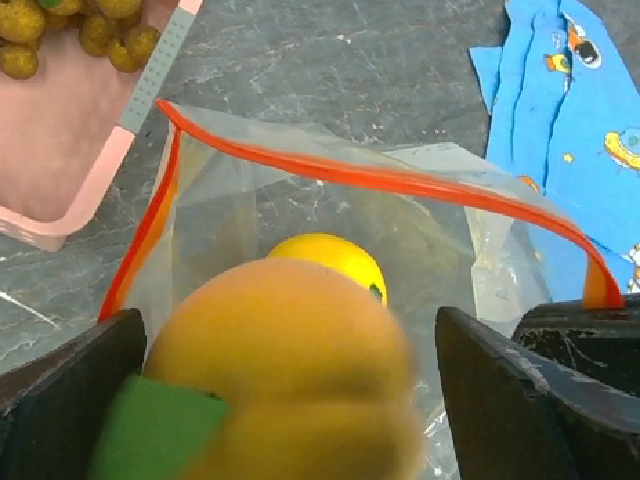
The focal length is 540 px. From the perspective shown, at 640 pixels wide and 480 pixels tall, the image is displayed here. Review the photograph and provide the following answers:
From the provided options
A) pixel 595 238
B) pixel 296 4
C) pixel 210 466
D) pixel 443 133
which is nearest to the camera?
pixel 210 466

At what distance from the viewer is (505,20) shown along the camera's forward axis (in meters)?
0.53

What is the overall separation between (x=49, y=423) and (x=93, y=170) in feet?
0.61

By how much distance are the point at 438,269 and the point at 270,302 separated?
0.31 meters

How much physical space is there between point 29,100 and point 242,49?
0.501ft

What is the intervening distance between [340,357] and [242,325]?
0.079 ft

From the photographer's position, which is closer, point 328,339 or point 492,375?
point 492,375

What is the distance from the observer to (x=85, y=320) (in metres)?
0.31

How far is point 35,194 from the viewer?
0.31 metres

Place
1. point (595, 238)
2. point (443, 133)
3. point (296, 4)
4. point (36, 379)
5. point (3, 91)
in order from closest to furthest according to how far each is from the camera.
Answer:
point (36, 379), point (3, 91), point (296, 4), point (443, 133), point (595, 238)

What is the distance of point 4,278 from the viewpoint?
29.6 cm

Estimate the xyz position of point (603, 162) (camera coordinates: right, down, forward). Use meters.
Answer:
(0.270, -0.074, 0.526)

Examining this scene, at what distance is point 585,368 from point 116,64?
0.939ft

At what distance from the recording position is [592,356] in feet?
0.46

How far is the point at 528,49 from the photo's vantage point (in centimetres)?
51.4

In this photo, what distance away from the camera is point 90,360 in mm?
107

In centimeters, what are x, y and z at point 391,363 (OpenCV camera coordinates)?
(1.7, 3.0, 13.1)

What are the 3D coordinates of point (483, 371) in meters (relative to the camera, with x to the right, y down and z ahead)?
(0.033, 0.027, 0.111)

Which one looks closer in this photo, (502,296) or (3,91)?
(3,91)

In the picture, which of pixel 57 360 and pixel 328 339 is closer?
pixel 57 360

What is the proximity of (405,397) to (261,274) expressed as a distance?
4.7cm

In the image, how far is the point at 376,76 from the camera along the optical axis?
44.5cm

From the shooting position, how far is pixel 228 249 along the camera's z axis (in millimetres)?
356
